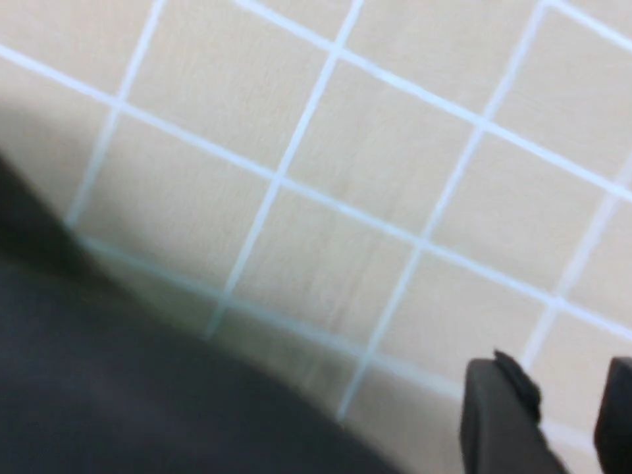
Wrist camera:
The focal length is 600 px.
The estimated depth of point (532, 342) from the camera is 7.4 inches.
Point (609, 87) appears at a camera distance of 7.0 inches.
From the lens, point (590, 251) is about 7.3 inches away.
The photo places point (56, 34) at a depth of 6.4 inches.
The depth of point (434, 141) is 6.9 inches.
